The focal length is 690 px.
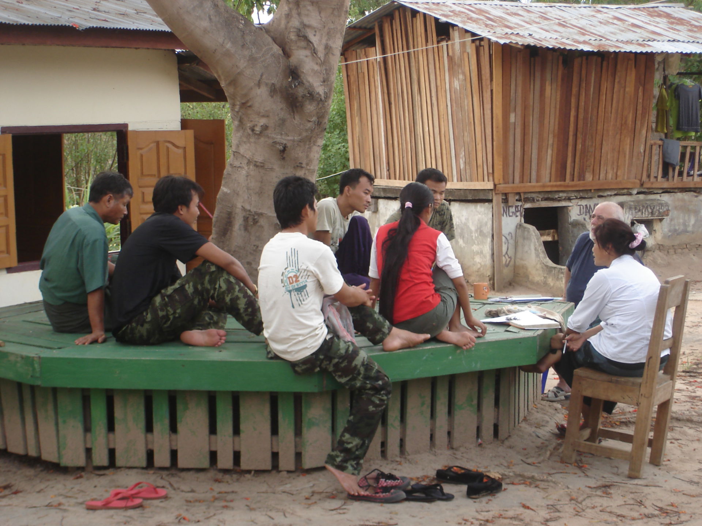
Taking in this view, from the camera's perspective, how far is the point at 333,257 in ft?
11.7

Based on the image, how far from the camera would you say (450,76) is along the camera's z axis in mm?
11047

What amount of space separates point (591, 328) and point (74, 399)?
321 cm

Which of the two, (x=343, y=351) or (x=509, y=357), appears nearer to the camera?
(x=343, y=351)

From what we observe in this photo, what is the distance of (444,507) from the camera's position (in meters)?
3.67

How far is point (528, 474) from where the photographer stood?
4.17 meters

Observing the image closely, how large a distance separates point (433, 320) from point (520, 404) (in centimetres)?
140

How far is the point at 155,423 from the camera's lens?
158 inches

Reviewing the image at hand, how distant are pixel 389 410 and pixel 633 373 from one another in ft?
4.86

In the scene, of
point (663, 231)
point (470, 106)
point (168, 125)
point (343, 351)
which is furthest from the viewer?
point (663, 231)

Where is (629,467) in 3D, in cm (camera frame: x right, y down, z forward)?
(168, 123, 414)

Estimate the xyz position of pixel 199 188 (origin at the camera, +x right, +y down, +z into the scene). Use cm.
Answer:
(-95, -47, 434)

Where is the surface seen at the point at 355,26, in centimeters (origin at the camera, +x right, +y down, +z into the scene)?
(7, -419, 1219)

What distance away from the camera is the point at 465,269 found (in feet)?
37.1

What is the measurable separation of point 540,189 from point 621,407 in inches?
241

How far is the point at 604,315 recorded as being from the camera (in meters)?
4.20

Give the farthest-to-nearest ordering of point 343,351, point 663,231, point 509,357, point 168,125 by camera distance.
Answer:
point 663,231
point 168,125
point 509,357
point 343,351

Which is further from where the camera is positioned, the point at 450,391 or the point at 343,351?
the point at 450,391

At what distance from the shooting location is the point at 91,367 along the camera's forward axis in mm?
3824

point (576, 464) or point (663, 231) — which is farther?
point (663, 231)

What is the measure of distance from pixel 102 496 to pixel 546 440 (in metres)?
2.91

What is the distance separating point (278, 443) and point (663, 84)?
37.1 ft

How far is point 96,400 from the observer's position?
402 centimetres
